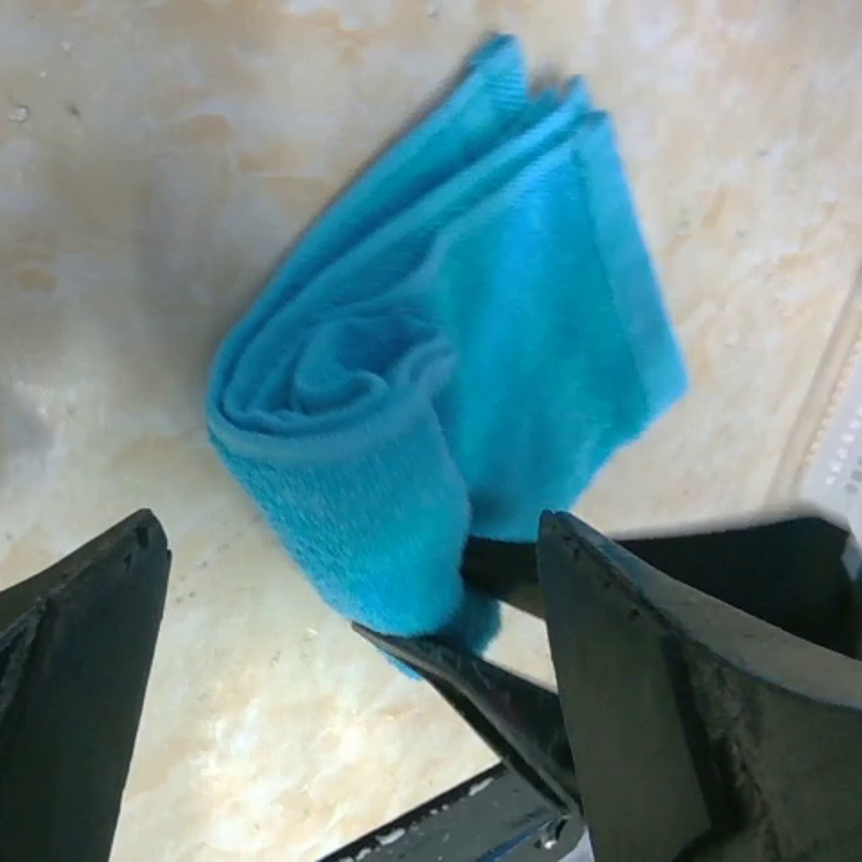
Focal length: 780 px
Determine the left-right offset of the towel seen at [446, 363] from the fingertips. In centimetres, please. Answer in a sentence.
The side offset from the fingertips to the towel seen at [446, 363] works out to 2.3cm to the right.

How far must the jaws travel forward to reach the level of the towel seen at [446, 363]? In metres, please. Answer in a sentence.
The axial distance from the jaws to the towel seen at [446, 363] is 0.053m.

